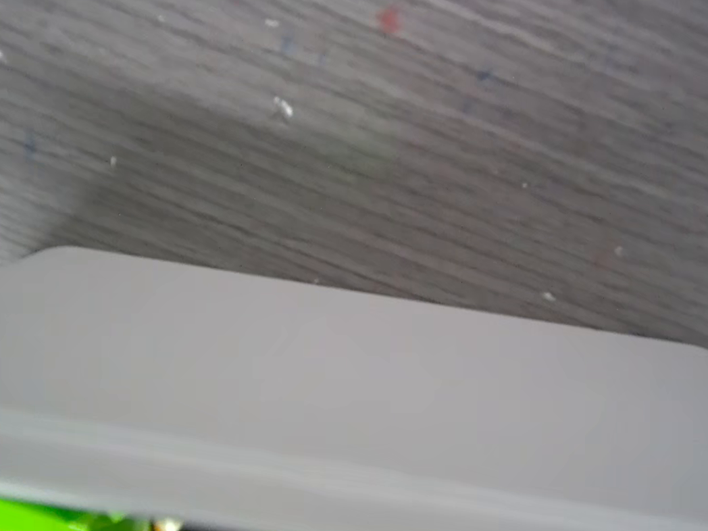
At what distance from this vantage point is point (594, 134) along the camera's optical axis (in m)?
0.086

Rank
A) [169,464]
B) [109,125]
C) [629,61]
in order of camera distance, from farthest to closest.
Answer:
[109,125], [629,61], [169,464]

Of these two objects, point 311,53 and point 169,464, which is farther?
point 311,53

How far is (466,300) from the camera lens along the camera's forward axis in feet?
0.334

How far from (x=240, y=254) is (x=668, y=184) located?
0.093 meters

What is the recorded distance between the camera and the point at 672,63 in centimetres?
8.0

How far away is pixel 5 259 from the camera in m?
0.117

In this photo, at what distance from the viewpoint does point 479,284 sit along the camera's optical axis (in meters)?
0.100

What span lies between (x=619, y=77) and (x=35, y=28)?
11.8 cm

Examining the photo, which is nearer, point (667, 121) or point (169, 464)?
point (169, 464)

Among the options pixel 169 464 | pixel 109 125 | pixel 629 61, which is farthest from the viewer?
pixel 109 125

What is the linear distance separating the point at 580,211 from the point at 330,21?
0.205 feet

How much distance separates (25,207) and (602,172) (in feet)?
0.420

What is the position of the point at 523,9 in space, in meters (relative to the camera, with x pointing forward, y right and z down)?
(0.081, 0.032, -0.045)

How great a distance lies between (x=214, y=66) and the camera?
94 millimetres

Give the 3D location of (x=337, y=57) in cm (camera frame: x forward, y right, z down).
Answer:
(9.0, -0.3, -3.9)

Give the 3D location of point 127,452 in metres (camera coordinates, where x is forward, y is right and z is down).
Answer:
(0.061, -0.028, 0.022)

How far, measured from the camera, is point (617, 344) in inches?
3.71

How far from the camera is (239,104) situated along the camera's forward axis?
0.315ft

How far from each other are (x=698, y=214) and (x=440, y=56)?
62 mm

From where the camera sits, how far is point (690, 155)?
0.084 metres

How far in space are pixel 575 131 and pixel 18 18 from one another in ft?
0.377

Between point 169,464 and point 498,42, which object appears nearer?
point 169,464
